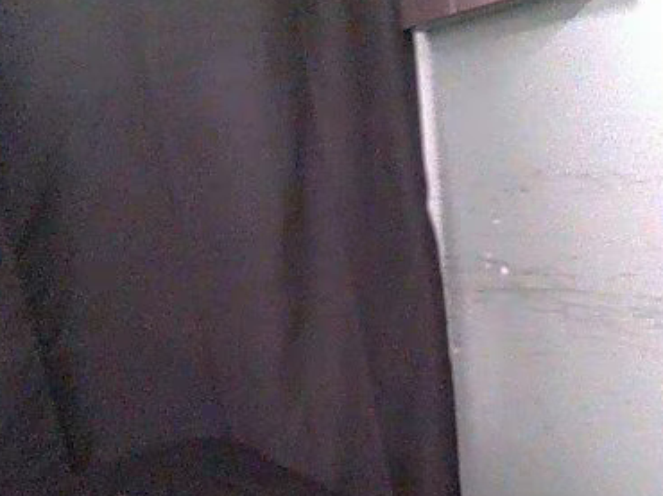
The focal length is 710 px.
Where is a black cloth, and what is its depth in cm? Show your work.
Pixel: (192, 88)
Edges: (14, 253), (423, 202)
Span in the image = sqrt((423 - 14)^2 + (253 - 202)^2) = 412 px
True span ≈ 47.9 cm
Distance from the camera = focal length * true span / span in the image = 710 * 47.9 / 412 = 82.5 cm
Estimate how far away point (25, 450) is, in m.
0.801
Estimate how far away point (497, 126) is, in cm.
82.6
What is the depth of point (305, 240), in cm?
89.4
